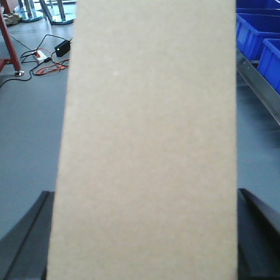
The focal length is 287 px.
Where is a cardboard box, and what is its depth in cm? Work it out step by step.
Pixel: (148, 134)
Opposite edges: (61, 140), (235, 140)
Size in the image = 235 - 61 = 174 px
Real size: about 4.8 cm
Distance = focal length * real size / size in the image = 287 * 4.8 / 174 = 7.9 cm
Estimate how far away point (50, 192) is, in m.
0.10
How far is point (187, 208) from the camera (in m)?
0.08
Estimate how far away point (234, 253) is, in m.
0.08
